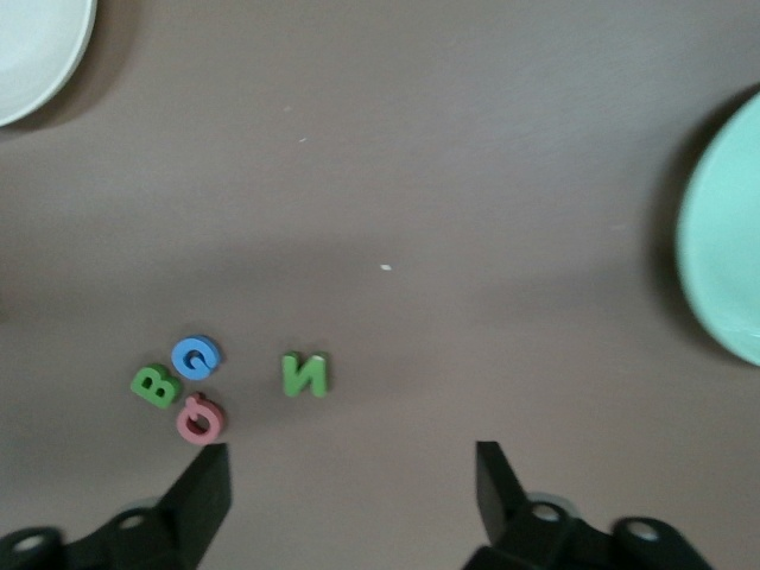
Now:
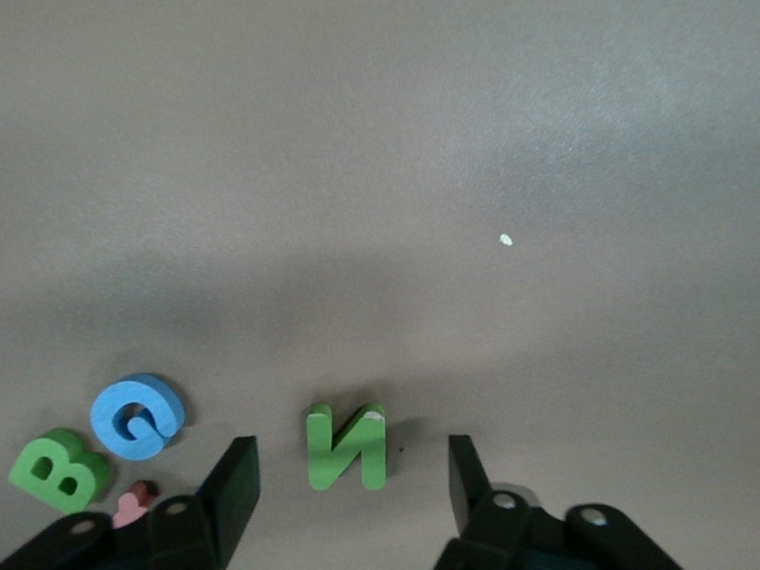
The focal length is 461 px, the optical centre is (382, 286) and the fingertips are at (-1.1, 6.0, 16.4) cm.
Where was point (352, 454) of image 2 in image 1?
[307, 378]
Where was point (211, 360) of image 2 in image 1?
[234, 328]
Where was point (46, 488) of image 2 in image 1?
[149, 393]
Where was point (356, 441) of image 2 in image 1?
[309, 372]
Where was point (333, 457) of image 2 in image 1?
[297, 380]
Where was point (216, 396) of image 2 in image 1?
[236, 347]
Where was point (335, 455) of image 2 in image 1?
[298, 379]
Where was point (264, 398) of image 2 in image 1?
[261, 348]
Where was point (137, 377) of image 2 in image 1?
[195, 336]
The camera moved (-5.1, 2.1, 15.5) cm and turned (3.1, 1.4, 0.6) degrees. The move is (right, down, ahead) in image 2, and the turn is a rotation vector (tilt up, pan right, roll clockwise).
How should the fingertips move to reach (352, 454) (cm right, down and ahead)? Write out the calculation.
Match in image 1: (307, 378)
Lens distortion: small
Corrected for the turn = (307, 378) rotated by (-3.1, -1.4, -0.6) degrees = (295, 406)
Disparity in x = 295 − 352 = -57 px
Pixels from centre = 295 − 382 = -87 px
Depth = (focal length × move right − pixels from centre × move ahead) ÷ disparity = (461 × (-5.1) − (-87) × 15.5) ÷ (-57) = (-2351.1 − (-1348.5)) ÷ (-57) = -1002.6 ÷ (-57) = 17.6 cm
Right of the camera = (x − centre x) × depth ÷ focal length = (352 − 382) × 17.6 ÷ 461 = -1.1 cm
Down from the camera = (y − centre y) × depth ÷ focal length = (454 − 286) × 17.6 ÷ 461 = 6.4 cm
From the fingertips = (right, down, depth) − fingertips = (-1.1, 6.4, 17.6) − (-1.1, 6.0, 16.4) = (0.0, 0.4, 1.2) cm
Is that point where the fingertips would close? maybe
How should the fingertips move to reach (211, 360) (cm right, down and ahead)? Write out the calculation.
Match in image 1: (234, 328)
Lens distortion: small, but the parallax is too slight for a reliable depth
Depth by eye ≈ 17.6 cm
Right of the camera = (x − centre x) × depth ÷ focal length = (211 − 382) × 17.6 ÷ 461 = -6.5 cm
Down from the camera = (y − centre y) × depth ÷ focal length = (360 − 286) × 17.6 ÷ 461 = 2.8 cm
From the fingertips = (right, down, depth) − fingertips = (-6.5, 2.8, 17.6) − (-1.1, 6.0, 16.4) = (-5.4, -3.2, 1.2) cm
Is that point where the fingertips would close? no
